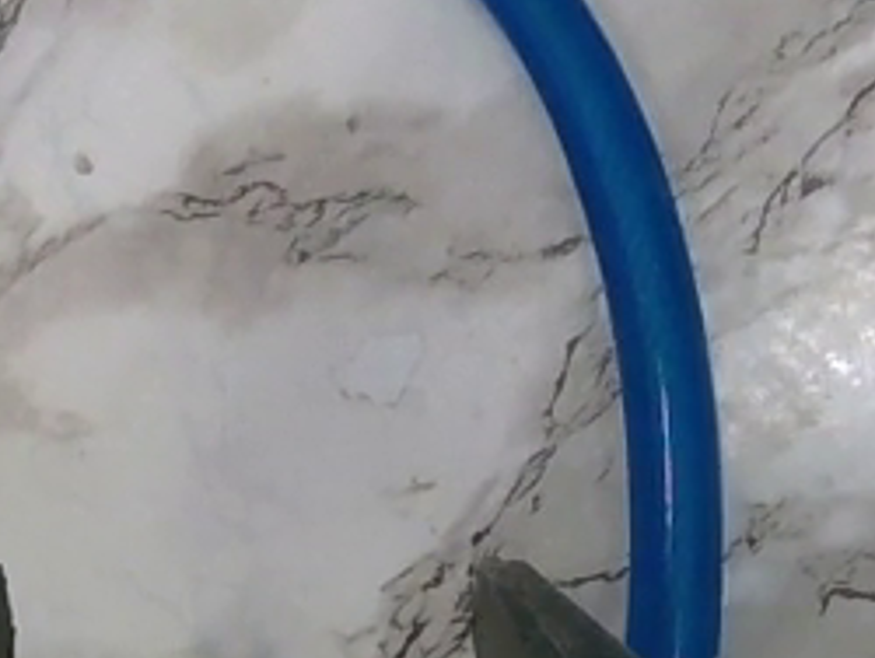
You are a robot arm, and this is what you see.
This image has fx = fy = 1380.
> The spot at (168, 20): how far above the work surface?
0.0 inches.
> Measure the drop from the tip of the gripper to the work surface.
2.7 inches.
